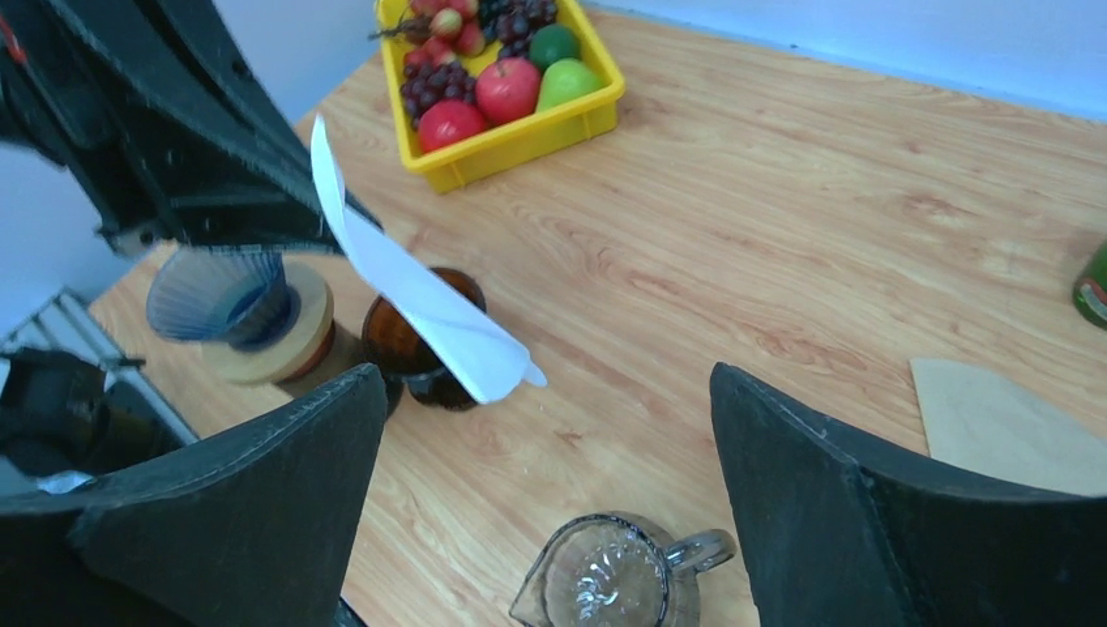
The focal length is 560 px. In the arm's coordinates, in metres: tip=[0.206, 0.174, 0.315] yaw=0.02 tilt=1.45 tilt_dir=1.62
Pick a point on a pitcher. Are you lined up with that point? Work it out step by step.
Pitcher: pixel (612, 574)
Going straight down, the gripper lands at: (614, 536)
Gap right in the image ≈ -0.002 m
Gap up in the image ≈ -0.020 m
Image right, in the arm's axes = (cos(yaw), sin(yaw)) = (cos(0.02), sin(0.02)) = (1.000, 0.020)
Image up, in the arm's axes = (-sin(yaw), cos(yaw)) = (-0.020, 1.000)
Move = gap right * image right + gap up * image up = -0.002 * (1.000, 0.020) + (-0.020) * (-0.020, 1.000) = (-0.002, -0.020) m
Goal = tip + move = (0.206, 0.174) + (-0.002, -0.020) = (0.204, 0.154) m
Distance to move = sqrt((-0.002)^2 + (-0.020)^2) = 0.02010 m
Lined up (within 0.02 m)? 0.02010 >= 0.02, so no
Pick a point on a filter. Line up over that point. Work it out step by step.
Filter: pixel (221, 299)
Going straight down, the gripper lands at: (614, 536)
Gap right in the image ≈ -0.253 m
Gap up in the image ≈ 0.146 m
Image right, in the arm's axes = (cos(yaw), sin(yaw)) = (cos(0.02), sin(0.02)) = (1.000, 0.020)
Image up, in the arm's axes = (-sin(yaw), cos(yaw)) = (-0.020, 1.000)
Move = gap right * image right + gap up * image up = -0.253 * (1.000, 0.020) + 0.146 * (-0.020, 1.000) = (-0.256, 0.141) m
Goal = tip + move = (0.206, 0.174) + (-0.256, 0.141) = (-0.050, 0.315) m
Distance to move = sqrt((-0.256)^2 + 0.141^2) = 0.292 m
Lined up before moving (within 0.02 m)? 0.292 >= 0.02, so no
